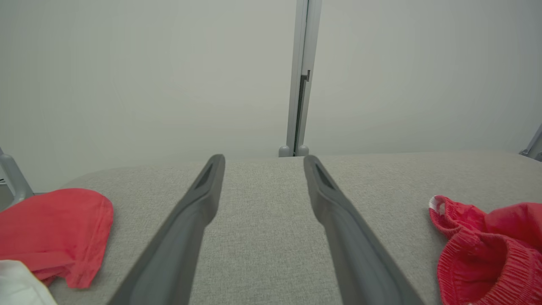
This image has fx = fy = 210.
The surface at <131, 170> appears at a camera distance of 16 inches.
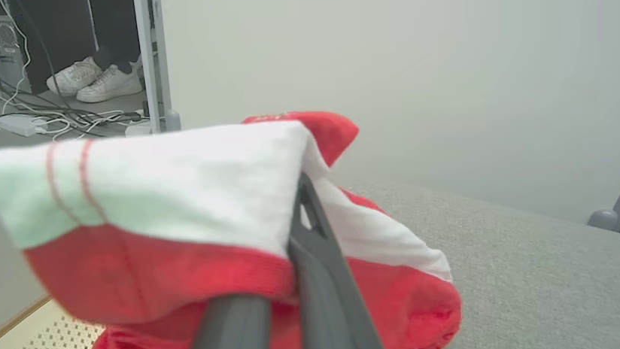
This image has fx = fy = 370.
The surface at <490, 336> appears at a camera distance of 11 inches.
